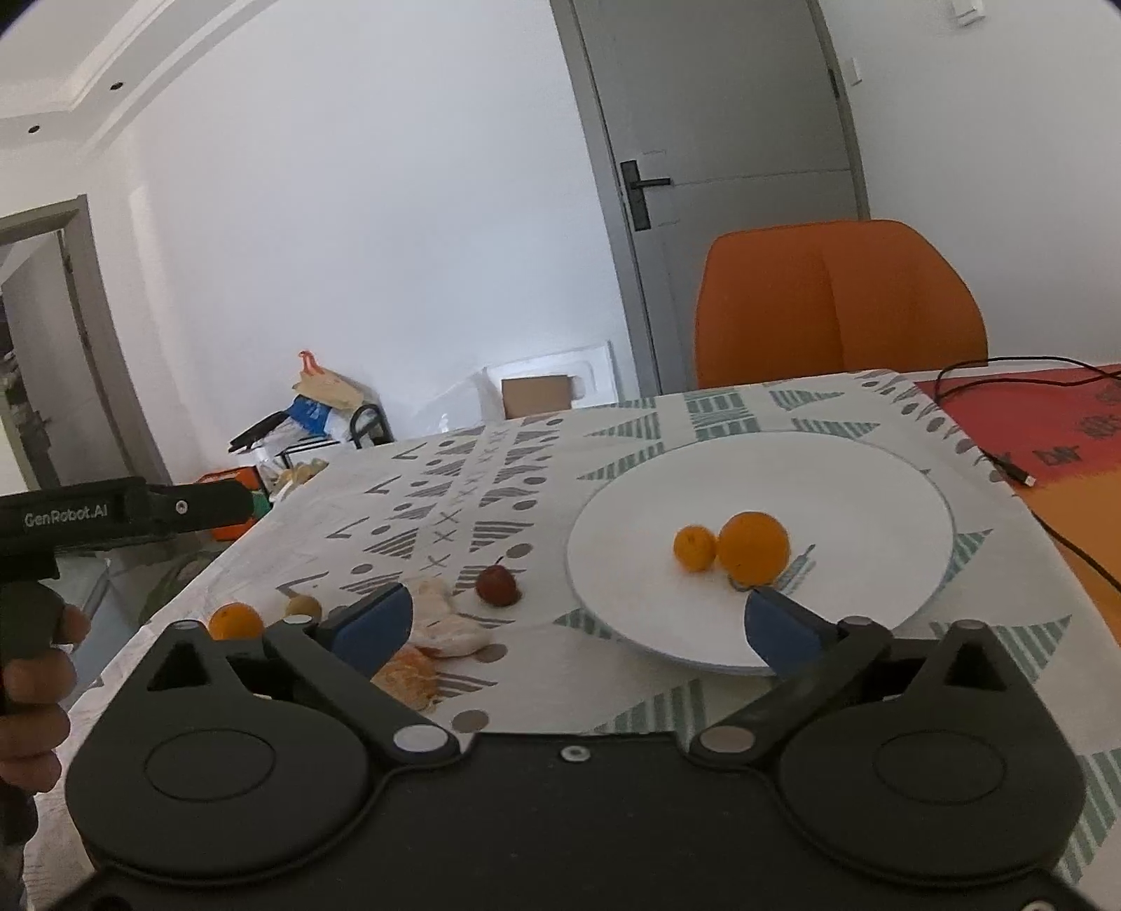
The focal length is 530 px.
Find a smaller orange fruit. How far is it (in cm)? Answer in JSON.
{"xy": [694, 545], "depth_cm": 27.3}
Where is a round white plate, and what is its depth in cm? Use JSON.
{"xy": [877, 526], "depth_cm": 25.8}
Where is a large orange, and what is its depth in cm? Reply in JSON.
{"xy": [753, 545], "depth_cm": 24.8}
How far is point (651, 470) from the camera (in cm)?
34.2
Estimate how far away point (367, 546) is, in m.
0.398
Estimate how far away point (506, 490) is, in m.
0.423
